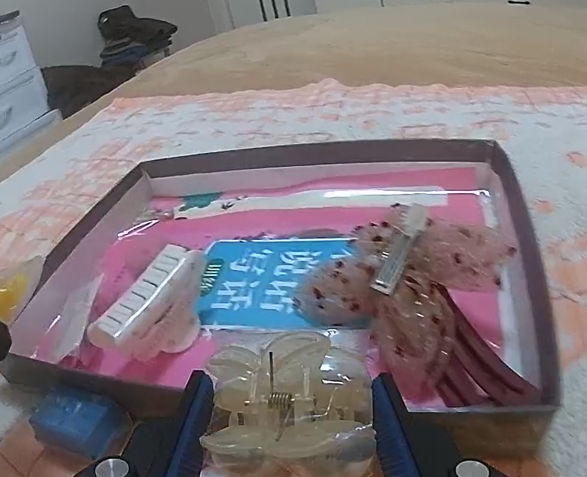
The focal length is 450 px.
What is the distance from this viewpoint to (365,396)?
0.105m

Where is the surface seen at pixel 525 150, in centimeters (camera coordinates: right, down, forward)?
(20.1, -8.0, 34.9)

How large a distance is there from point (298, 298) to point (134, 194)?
20.8 cm

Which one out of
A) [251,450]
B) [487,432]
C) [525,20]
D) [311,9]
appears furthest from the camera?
[311,9]

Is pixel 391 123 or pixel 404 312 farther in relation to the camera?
pixel 391 123

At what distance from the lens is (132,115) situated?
699 millimetres

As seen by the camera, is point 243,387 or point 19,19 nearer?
point 243,387

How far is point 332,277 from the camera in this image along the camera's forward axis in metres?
0.221

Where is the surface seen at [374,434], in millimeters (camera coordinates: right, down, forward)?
(20, 47, 100)

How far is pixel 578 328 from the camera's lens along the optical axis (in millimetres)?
192

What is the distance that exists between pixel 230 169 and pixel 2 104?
1.452 m

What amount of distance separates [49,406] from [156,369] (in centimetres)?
6.4

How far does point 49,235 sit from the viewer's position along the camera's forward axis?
39.3cm

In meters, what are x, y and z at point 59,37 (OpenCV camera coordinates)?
(-1.191, -1.056, 1.921)

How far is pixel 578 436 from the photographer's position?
0.481 ft

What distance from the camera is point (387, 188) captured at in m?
0.336

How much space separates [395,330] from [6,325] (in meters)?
0.177

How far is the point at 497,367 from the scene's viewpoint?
0.177 meters

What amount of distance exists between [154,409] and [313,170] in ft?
0.744

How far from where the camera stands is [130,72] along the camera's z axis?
1.800 meters

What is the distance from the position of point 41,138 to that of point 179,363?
0.732 metres

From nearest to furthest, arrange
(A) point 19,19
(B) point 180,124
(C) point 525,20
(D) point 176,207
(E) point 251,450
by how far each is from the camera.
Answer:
(E) point 251,450 < (D) point 176,207 < (B) point 180,124 < (C) point 525,20 < (A) point 19,19

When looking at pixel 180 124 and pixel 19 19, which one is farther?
pixel 19 19
